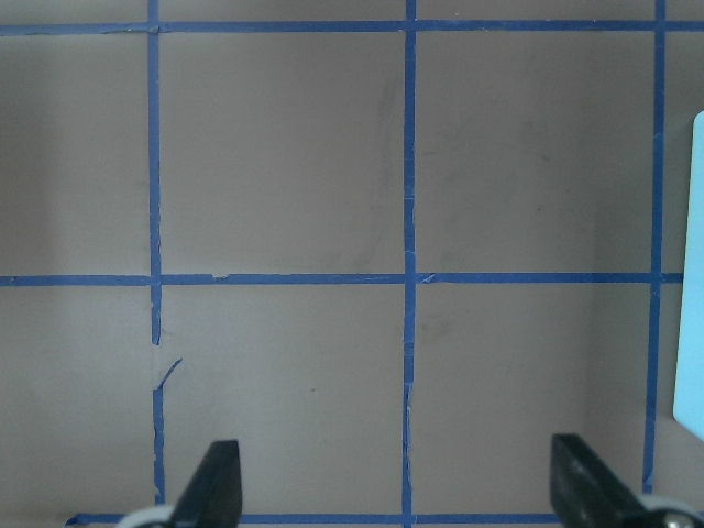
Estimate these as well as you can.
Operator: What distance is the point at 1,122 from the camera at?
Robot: 48.6 centimeters
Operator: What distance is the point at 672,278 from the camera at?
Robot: 49.5 centimeters
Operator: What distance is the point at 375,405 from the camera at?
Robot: 50.3 centimeters
